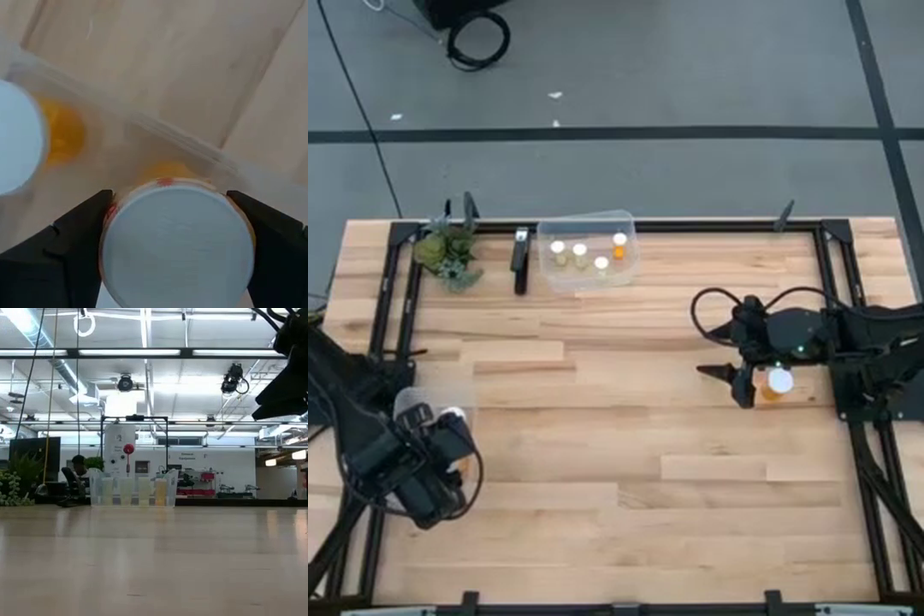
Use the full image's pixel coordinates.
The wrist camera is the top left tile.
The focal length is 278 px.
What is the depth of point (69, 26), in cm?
16.4
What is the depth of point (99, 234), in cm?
8.5
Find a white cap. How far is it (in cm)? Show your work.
Position in the image: (175, 244)
Opposite edges: (102, 244), (252, 244)
Size in the image = 252 - 102 = 150 px
Real size ≈ 4.3 cm
Depth = focal length * real size / size in the image = 278 * 4.3 / 150 = 8.0 cm
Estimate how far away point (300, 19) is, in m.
0.157
